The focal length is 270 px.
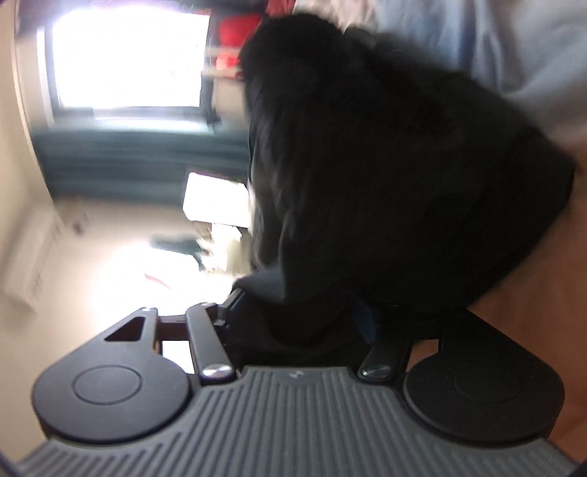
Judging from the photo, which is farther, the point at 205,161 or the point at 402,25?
the point at 205,161

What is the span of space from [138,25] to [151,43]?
16.9 centimetres

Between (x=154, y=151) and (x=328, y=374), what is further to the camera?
(x=154, y=151)

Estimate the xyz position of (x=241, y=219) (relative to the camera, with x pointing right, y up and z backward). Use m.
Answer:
(-0.324, 0.053, -1.520)

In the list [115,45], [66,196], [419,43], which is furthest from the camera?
[66,196]

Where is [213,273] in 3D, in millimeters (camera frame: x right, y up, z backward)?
(-479, -247, -1471)

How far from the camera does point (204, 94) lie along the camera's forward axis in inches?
63.10

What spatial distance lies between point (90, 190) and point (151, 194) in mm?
624

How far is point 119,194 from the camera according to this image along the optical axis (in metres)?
1.95

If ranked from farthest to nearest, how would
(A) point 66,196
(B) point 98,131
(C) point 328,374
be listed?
(A) point 66,196 → (B) point 98,131 → (C) point 328,374

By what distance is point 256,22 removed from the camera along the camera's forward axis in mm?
990

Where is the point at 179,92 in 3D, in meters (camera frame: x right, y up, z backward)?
(-0.831, 0.956, -1.615)

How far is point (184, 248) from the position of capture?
1906 millimetres

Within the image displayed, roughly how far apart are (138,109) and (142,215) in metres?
0.88

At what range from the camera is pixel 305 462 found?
3.3 centimetres

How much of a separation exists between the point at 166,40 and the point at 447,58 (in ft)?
5.95

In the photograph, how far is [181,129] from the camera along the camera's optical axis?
168.0 centimetres

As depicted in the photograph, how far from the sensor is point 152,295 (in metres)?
1.69

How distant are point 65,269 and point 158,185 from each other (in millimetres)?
1035

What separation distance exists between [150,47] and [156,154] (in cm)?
78.6

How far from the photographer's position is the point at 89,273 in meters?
1.59

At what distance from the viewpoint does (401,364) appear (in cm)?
6.0

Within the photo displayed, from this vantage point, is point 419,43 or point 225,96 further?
point 225,96
